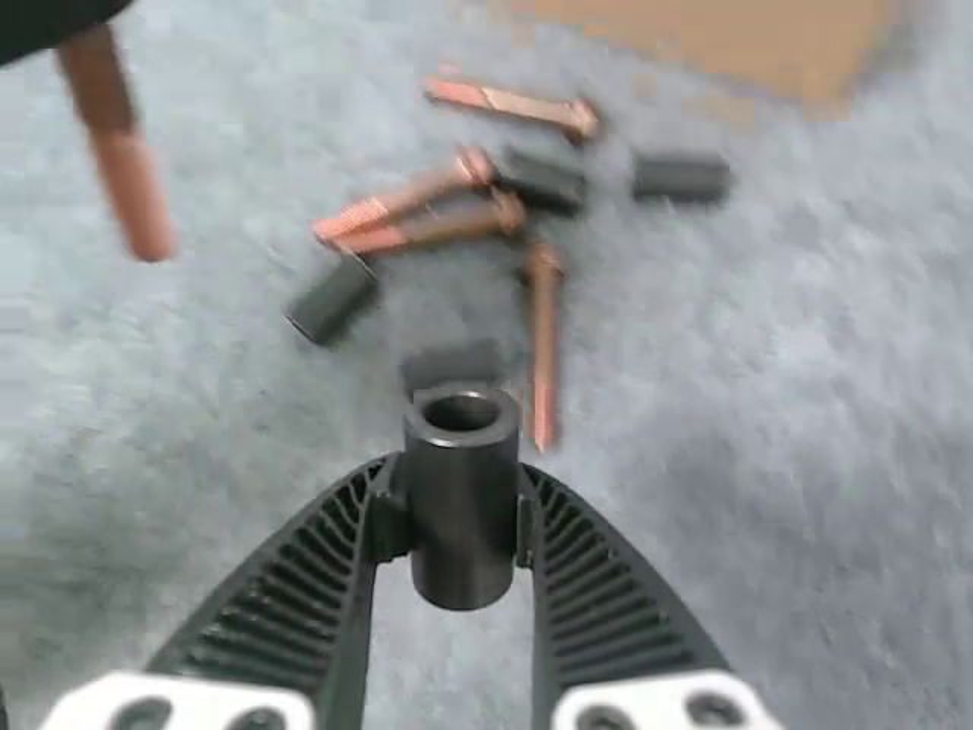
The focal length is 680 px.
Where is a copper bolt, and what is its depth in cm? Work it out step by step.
Location: (472, 171)
Edges: (314, 224), (490, 161)
Span in the image = √((490 - 314)² + (224 - 161)²) = 187 px
Actual span ≈ 7.6 cm
Depth = focal length · actual span / span in the image = 680 · 7.6 / 187 = 27.6 cm
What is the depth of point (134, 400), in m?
0.26
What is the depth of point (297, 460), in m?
0.25
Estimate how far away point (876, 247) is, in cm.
26.5
